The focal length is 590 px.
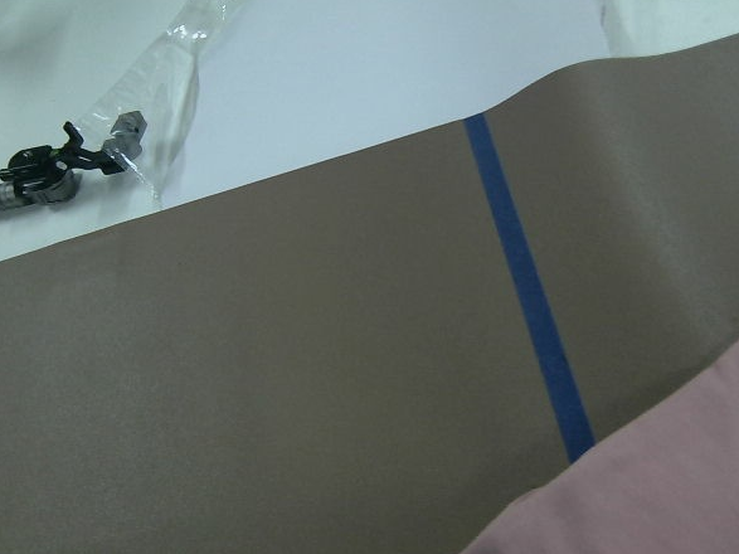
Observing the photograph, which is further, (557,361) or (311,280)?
(311,280)

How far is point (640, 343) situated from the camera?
0.21 meters

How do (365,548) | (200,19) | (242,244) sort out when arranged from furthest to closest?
(200,19), (242,244), (365,548)

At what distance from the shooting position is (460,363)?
0.744 feet

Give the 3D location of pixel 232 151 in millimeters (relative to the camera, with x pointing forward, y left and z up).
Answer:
(472, 110, 101)

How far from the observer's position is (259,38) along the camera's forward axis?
535 mm

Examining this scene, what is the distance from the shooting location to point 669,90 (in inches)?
10.30

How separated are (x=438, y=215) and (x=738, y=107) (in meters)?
0.14

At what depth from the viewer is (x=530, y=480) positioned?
0.652ft

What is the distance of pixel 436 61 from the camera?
0.45 metres

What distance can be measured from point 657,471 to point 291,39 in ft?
1.51

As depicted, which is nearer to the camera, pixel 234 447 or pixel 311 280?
pixel 234 447

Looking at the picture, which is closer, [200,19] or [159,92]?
[159,92]

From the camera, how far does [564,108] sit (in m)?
0.27

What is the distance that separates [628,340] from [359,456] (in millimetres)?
108

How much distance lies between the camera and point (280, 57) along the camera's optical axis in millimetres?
513

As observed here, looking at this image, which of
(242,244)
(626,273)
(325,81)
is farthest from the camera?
(325,81)

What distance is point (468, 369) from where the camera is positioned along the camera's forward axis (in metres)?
0.23

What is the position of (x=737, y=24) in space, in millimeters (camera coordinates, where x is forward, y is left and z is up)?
(408, -260, 179)

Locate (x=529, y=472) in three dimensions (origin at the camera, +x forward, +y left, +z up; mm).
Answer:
(200, -55, -67)

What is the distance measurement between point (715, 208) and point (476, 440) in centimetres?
13.1

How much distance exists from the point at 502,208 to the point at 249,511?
0.530 ft

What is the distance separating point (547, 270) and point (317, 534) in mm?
133
